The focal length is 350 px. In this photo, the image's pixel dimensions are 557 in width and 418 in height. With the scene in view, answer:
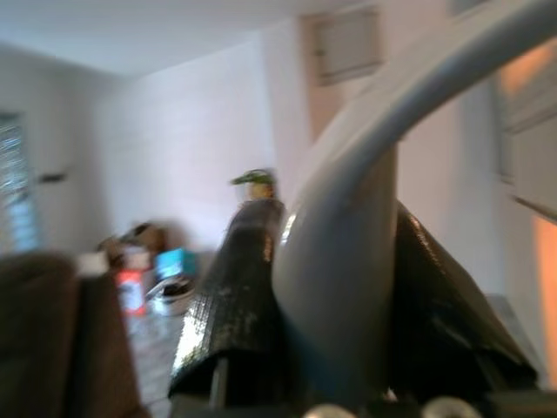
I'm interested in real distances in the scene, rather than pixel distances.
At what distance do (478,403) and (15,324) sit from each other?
971 mm

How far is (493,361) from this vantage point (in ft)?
0.221

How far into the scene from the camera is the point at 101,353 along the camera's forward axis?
82.8cm

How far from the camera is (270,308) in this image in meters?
0.063

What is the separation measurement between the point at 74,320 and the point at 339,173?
921 mm

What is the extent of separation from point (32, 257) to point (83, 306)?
162 mm

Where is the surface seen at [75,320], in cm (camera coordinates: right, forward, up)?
(-46.8, 80.8, -26.8)

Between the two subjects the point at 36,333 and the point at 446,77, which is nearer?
the point at 446,77

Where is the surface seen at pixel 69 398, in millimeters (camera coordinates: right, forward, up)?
(-469, 788, -437)

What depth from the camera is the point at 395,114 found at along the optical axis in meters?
0.067

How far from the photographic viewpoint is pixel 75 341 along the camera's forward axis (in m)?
0.805

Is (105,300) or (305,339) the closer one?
(305,339)

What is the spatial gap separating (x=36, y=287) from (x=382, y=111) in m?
0.931

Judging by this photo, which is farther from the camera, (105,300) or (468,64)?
(105,300)

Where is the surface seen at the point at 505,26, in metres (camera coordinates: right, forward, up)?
(0.034, 0.052, 0.026)

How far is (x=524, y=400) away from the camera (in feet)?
0.208

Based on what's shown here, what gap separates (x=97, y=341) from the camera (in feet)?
2.719

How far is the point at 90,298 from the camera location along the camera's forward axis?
0.846 meters

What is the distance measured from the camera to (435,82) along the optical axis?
0.203ft

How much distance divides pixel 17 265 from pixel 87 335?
226 mm
